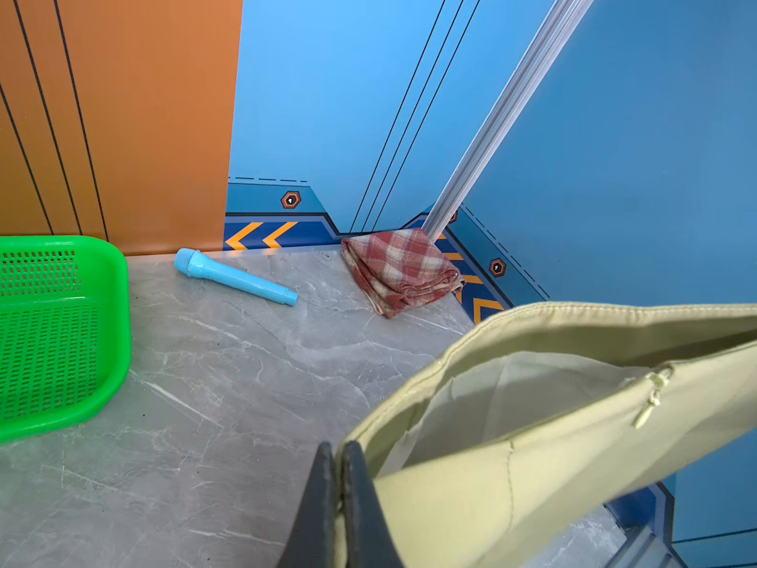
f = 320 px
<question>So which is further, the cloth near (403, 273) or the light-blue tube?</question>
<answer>cloth</answer>
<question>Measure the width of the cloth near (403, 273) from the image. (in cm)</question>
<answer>22.1</answer>
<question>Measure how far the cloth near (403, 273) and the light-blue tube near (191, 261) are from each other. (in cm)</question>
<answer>43.6</answer>
